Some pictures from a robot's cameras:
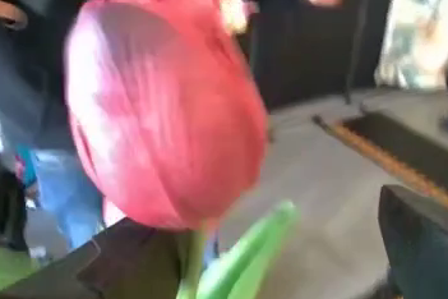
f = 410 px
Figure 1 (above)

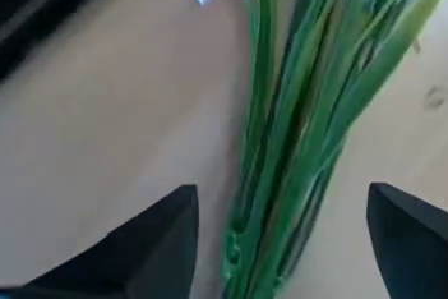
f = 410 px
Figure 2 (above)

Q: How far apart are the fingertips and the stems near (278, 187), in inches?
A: 1.0
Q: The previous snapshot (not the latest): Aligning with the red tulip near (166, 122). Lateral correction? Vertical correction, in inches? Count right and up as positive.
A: (-0.9, 1.3)
